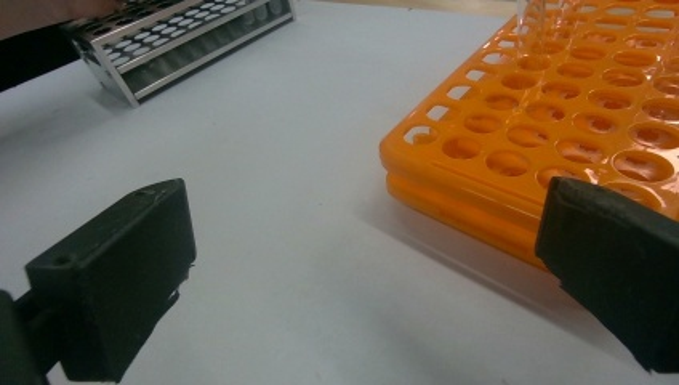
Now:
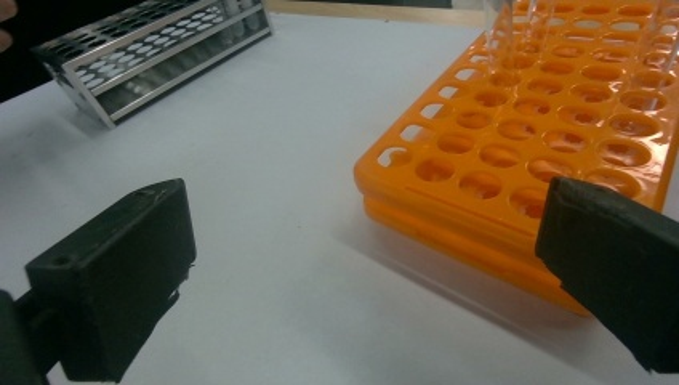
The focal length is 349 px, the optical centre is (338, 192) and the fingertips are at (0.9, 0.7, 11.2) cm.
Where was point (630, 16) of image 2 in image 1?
[665, 4]
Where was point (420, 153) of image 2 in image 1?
[446, 132]
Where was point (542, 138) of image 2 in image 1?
[572, 119]
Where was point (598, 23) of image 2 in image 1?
[631, 10]
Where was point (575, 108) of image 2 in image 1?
[607, 92]
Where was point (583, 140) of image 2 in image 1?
[614, 123]
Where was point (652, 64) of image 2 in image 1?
out of view
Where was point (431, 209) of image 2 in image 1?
[457, 185]
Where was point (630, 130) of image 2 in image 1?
[663, 114]
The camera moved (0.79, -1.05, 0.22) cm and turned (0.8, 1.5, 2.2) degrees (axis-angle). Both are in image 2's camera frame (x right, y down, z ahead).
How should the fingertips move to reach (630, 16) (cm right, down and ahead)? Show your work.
In image 1: (665, 4)
Lens distortion: small
With the camera's turn undone = (665, 4) rotated by (-0.8, -1.5, -2.2) degrees = (639, 3)
Shift in y = 3 - 16 = -13 px
Pixels from centre = 3 - 192 = -189 px
Depth = (focal length * move down - pixels from centre * move ahead) / shift = (349 * (-1.05) - (-189) * 0.22) / (-13) = (-366.45 - (-41.58)) / (-13) = -324.87 / (-13) = 25.0 cm
Right of the camera = (x - centre x) * depth / focal length = (630 - 338) * 25.0 / 349 = 20.9 cm
Down from the camera = (y - centre y) * depth / focal length = (16 - 192) * 25.0 / 349 = -12.6 cm
From the fingertips = (right, down, depth) - fingertips = (20.9, -12.6, 25.0) - (0.9, 0.7, 11.2) = (20.0, -13.3, 13.8) cm
Between the fingers? no
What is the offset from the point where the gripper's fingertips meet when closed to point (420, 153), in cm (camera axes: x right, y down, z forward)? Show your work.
In image 1: (446, 132)
Lens distortion: small
With the camera's turn undone = (446, 132) rotated by (-0.8, -1.5, -2.2) degrees = (434, 134)
Shift in y = 134 - 153 = -19 px
Pixels from centre = 134 - 192 = -58 px
Depth = (focal length * move down - pixels from centre * move ahead) / shift = (349 * (-1.05) - (-58) * 0.22) / (-19) = (-366.45 - (-12.76)) / (-19) = -353.69 / (-19) = 18.6 cm
Right of the camera = (x - centre x) * depth / focal length = (420 - 338) * 18.6 / 349 = 4.4 cm
Down from the camera = (y - centre y) * depth / focal length = (153 - 192) * 18.6 / 349 = -2.1 cm
From the fingertips = (right, down, depth) - fingertips = (4.4, -2.1, 18.6) - (0.9, 0.7, 11.2) = (3.5, -2.8, 7.4) cm
Between the fingers? no
